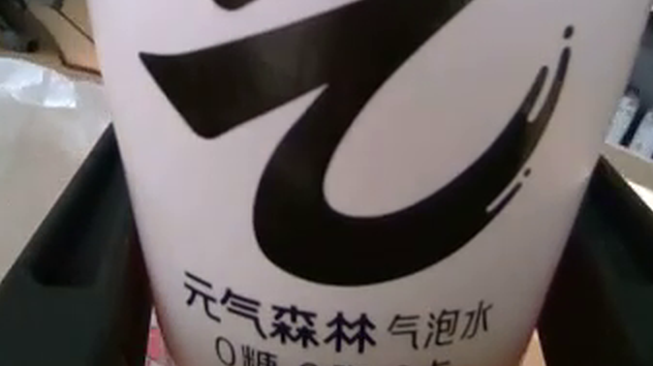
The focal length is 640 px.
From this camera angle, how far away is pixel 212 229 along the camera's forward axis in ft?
0.239

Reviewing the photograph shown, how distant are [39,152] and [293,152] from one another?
34.4 centimetres

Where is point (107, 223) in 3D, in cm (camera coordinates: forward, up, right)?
(9.0, -0.6, -3.1)

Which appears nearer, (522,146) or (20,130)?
(522,146)

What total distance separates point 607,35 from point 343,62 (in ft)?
0.090

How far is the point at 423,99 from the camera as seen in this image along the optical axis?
6.1 cm

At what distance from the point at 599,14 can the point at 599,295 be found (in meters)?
0.038

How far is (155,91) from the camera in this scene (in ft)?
0.213

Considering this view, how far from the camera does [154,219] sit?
0.258 feet

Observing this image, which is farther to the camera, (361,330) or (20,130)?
(20,130)

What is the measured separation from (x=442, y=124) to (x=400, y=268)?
0.060ft

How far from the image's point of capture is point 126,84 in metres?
0.068

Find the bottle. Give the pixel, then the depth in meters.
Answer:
[378,62], 0.058 meters

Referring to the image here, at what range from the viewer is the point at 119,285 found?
0.264 ft

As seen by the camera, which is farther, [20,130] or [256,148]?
[20,130]

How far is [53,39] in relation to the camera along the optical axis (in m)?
0.761

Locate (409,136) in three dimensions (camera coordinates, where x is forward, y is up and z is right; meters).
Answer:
(0.063, 0.005, 0.008)

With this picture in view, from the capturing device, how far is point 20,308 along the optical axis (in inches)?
2.95
